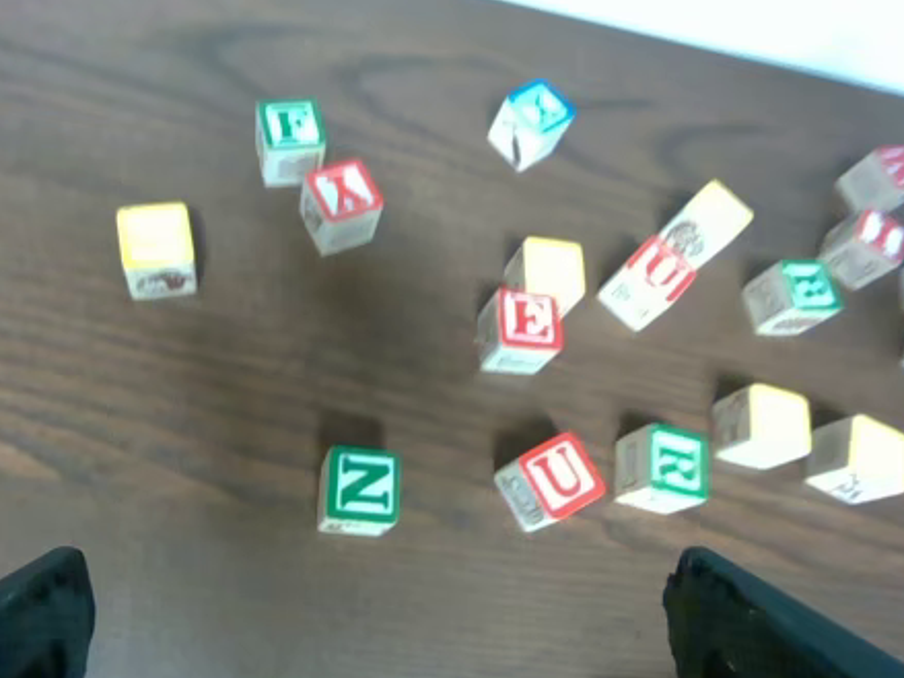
What is the maximum extent of the yellow cube seen at (157, 254) (mm)?
Approximately 41 mm.
To pick up the yellow cube seen at (157, 254), how wide is it across (mm)?
Approximately 29 mm.
i need the depth for the yellow cube seen at (157, 254)
In mm, please.
Approximately 288 mm.
Compute the norm of the vector from the yellow cube seen at (157, 254) to the green-printed cube seen at (359, 470). In mm, please.
Approximately 127 mm.
